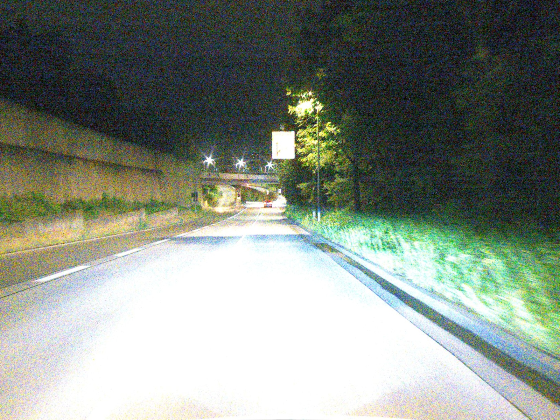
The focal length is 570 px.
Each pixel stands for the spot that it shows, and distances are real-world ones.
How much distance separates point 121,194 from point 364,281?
36.5 metres

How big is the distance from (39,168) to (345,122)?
61.2 ft

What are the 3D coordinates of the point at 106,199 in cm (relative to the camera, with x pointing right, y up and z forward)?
(-1154, 66, 3761)

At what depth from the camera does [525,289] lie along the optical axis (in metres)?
8.24

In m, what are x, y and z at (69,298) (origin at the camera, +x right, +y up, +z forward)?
(-3.49, -1.40, 9.40)

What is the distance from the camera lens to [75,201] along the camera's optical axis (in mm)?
28556

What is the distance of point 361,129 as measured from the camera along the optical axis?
1818 centimetres

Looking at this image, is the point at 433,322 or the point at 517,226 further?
the point at 517,226

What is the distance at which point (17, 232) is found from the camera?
2167 cm

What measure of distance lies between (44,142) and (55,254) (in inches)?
553

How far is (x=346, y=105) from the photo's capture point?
18.3 metres

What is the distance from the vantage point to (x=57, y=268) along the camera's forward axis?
14026 millimetres

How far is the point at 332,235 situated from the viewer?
939 inches

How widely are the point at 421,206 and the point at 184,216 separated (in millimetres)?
40184

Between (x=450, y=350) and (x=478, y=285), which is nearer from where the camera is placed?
(x=450, y=350)

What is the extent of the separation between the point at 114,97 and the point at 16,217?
5319 centimetres

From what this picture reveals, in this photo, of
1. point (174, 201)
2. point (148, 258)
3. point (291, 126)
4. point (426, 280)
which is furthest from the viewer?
point (174, 201)

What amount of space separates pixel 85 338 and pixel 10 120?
22864 millimetres

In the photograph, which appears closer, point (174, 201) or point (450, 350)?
point (450, 350)

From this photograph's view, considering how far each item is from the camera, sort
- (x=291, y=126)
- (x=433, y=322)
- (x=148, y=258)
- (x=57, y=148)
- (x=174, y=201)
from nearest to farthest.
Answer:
(x=433, y=322), (x=148, y=258), (x=57, y=148), (x=291, y=126), (x=174, y=201)

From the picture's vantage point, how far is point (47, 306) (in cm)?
872

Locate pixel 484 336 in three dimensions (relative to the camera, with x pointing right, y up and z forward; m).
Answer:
(2.41, -1.41, 6.64)

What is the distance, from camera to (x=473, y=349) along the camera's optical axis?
6.21 m
